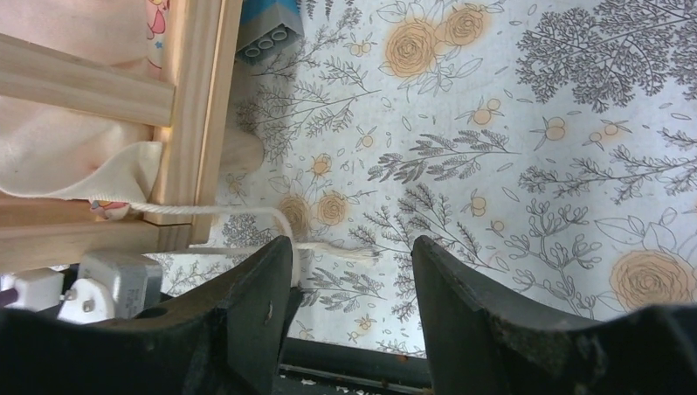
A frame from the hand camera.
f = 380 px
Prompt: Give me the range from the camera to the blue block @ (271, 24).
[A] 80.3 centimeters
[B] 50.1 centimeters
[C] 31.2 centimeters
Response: C

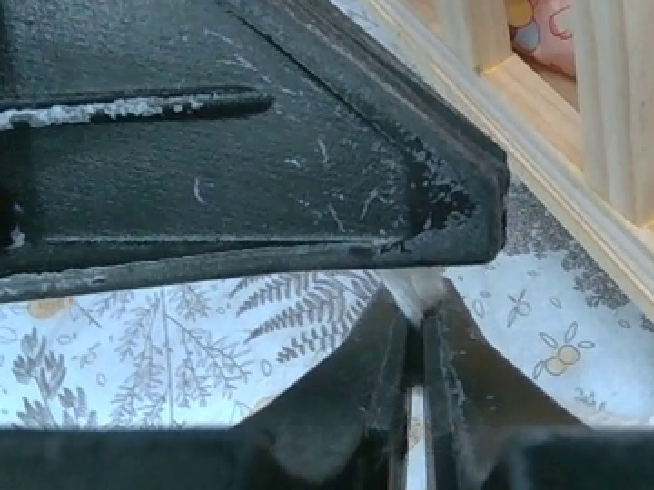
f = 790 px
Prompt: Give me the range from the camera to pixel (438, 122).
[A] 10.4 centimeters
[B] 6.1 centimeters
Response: A

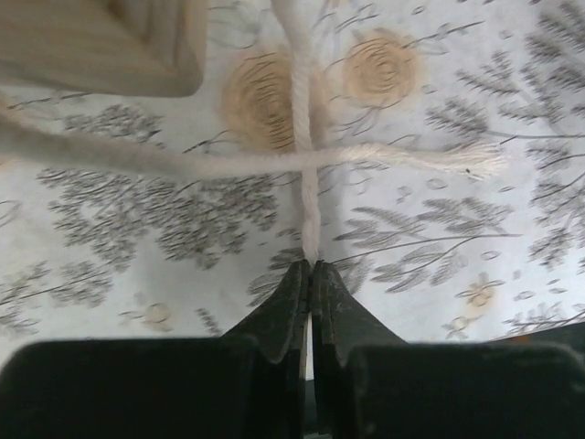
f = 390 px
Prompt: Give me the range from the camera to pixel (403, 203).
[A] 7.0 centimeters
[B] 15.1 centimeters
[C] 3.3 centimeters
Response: B

